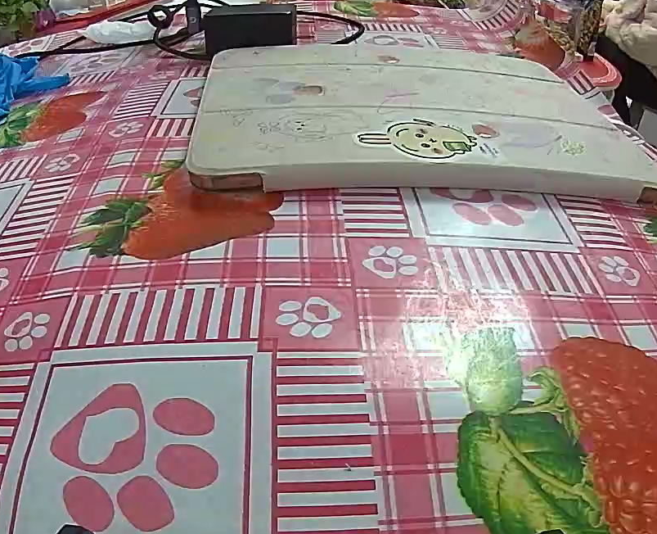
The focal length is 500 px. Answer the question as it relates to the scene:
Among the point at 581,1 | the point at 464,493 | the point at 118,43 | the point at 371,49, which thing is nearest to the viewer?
the point at 464,493

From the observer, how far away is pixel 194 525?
3.96 inches

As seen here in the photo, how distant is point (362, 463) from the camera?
0.114 metres

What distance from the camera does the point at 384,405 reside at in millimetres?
128

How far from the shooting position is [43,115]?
0.289 m

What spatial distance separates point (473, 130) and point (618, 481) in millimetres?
173

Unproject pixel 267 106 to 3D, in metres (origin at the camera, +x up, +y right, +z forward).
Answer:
(0.082, -0.029, 0.246)

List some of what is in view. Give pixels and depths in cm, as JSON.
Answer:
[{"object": "folded white mat", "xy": [420, 129], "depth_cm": 22.9}, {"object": "black adapter", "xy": [247, 23], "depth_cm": 33.1}]

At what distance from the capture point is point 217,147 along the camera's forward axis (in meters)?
0.211

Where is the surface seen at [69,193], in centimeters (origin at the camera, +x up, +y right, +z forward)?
(3.9, -11.6, 20.9)

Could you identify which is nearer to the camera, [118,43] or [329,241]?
[329,241]

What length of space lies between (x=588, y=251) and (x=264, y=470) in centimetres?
15.2

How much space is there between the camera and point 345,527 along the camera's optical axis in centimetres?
10.2

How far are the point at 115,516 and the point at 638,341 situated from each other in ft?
0.555

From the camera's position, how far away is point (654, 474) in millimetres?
112

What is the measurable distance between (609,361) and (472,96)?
0.600 feet

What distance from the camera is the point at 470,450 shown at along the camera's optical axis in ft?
0.386

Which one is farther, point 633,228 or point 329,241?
point 633,228
